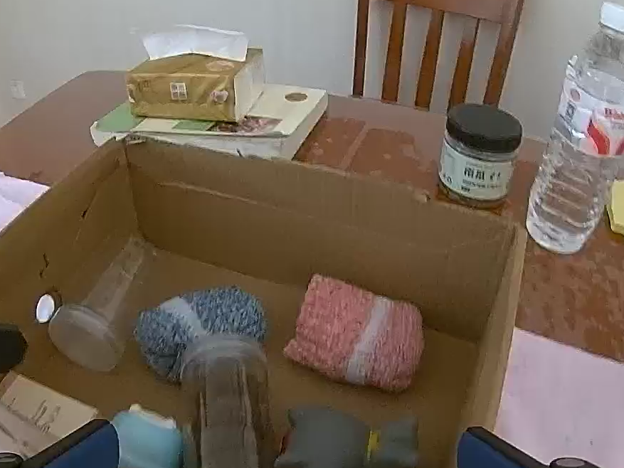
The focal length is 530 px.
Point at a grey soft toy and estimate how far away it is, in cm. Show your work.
Pixel: (334, 451)
Opposite edges: (285, 450), (417, 464)
Size in the image = sqrt((417 - 285)^2 + (464 - 450)^2) = 133 px
True size ≈ 6.8 cm
Depth = focal length * true size / size in the image = 530 * 6.8 / 133 = 27.1 cm
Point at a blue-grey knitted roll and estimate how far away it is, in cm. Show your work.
Pixel: (223, 310)
Opposite edges: (142, 354), (257, 299)
Size in the image = sqrt((257 - 142)^2 + (354 - 299)^2) = 127 px
True size ≈ 8.3 cm
Depth = focal length * true size / size in the image = 530 * 8.3 / 127 = 34.6 cm
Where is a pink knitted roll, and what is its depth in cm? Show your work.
Pixel: (357, 336)
Opposite edges: (298, 317), (419, 356)
Size in the image = sqrt((419 - 298)^2 + (356 - 317)^2) = 127 px
True size ≈ 8.0 cm
Depth = focal length * true size / size in the image = 530 * 8.0 / 127 = 33.4 cm
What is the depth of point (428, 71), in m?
1.13
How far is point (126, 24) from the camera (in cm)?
140.1
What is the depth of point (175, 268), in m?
0.42
